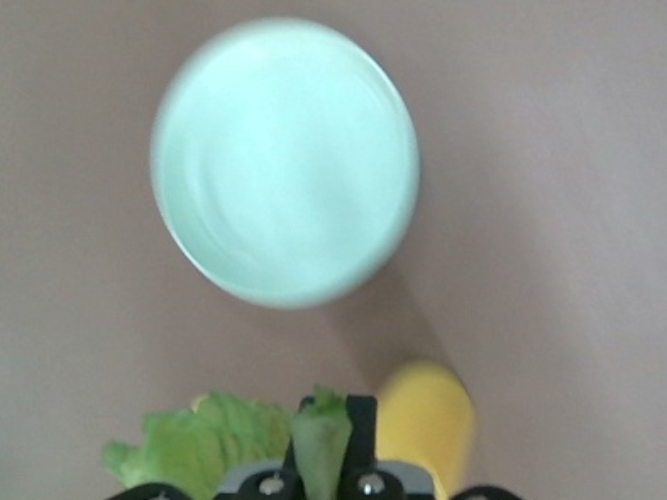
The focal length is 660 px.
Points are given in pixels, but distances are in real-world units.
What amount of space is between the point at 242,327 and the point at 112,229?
138 millimetres

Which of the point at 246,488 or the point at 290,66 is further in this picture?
the point at 290,66

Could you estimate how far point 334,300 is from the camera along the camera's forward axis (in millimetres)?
492

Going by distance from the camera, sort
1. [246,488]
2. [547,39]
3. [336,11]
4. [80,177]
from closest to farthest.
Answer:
[246,488], [547,39], [336,11], [80,177]

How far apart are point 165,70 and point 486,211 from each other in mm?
279

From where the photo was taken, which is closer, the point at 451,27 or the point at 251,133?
the point at 451,27

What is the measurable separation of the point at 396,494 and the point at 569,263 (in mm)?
353

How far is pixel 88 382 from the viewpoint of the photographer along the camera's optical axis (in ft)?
1.848

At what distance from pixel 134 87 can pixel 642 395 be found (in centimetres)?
44.5

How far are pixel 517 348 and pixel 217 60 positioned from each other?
11.80 inches

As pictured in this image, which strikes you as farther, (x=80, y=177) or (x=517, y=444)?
(x=80, y=177)

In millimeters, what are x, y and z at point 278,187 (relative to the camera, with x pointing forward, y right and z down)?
(494, -41, -47)

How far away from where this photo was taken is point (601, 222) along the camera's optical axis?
0.429 meters

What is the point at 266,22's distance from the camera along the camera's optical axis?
496 millimetres

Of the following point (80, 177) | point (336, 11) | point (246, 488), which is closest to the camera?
point (246, 488)

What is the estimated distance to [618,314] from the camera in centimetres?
42.9

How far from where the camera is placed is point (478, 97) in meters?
0.449

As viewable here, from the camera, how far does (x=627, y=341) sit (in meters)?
0.428

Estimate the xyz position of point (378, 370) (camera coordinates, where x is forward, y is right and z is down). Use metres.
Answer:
(0.484, 0.033, 0.087)

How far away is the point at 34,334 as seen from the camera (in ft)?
1.897

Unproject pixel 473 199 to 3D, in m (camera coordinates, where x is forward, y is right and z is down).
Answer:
(0.455, 0.099, -0.036)

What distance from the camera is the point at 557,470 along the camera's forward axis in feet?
1.469

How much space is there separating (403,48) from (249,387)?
0.280 metres
